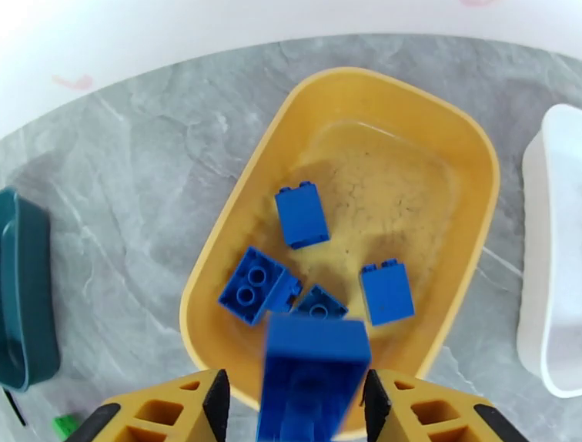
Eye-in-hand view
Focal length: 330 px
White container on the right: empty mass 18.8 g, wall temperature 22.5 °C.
Guess how far the yellow tray @ <471, 157> is from the lens. Give it in cm. Number only.
=> 21.6
Need the camera-distance difference: the spot at <148, 105> minus the spot at <471, 124>. Give it in cm. Number only.
=> 12.9
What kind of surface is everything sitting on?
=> Grey marble-look surface
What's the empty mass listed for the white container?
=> 18.8 g
Between the spot at <414, 179> and the yellow tray @ <471, 157>, how far is it, in cm? Number only.
=> 5.5
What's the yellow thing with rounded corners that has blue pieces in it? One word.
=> Tray
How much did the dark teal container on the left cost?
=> I can't tell its price from the photo.
